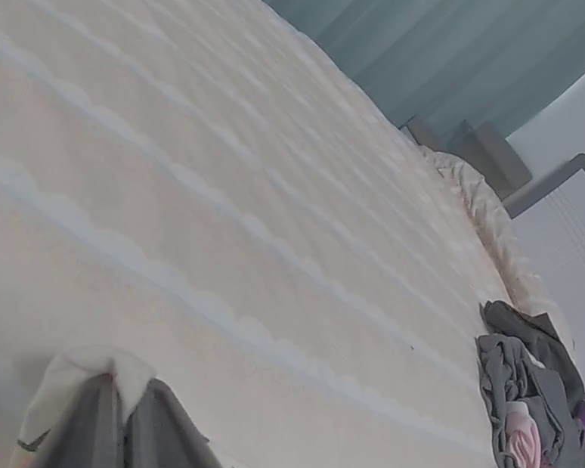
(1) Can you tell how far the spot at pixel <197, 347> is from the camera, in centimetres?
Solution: About 16.9 cm
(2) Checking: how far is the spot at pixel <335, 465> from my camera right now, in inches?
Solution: About 8.1 in
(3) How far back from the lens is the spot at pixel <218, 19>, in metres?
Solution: About 0.475 m
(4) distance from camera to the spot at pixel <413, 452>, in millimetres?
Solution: About 281 mm
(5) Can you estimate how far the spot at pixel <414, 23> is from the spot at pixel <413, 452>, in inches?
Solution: About 51.5 in
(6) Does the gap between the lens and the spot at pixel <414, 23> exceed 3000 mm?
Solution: No
